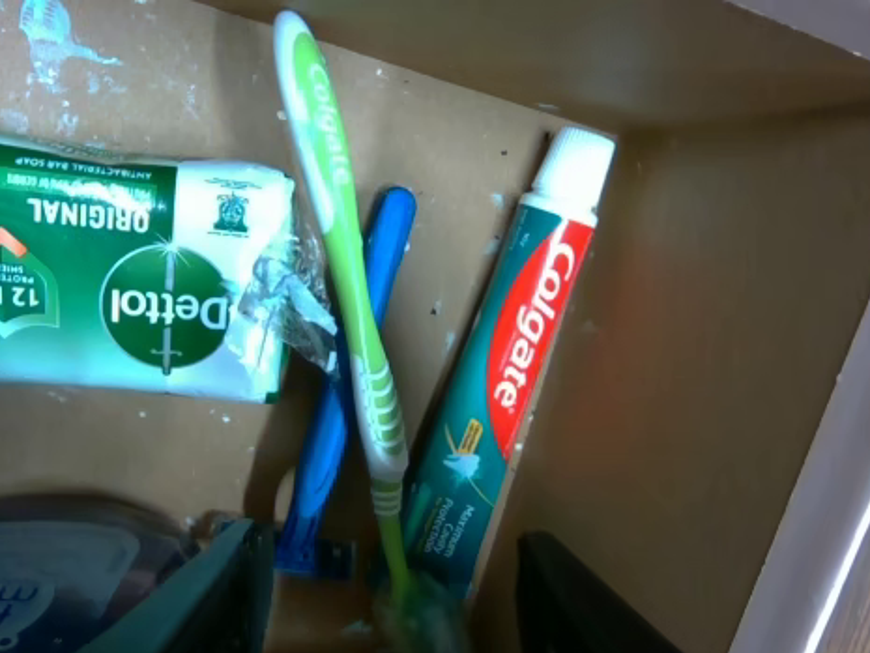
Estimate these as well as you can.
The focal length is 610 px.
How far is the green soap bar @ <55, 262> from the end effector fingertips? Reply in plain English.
0.090m from the fingertips.
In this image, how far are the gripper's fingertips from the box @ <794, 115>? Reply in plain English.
I estimate 0.113m.
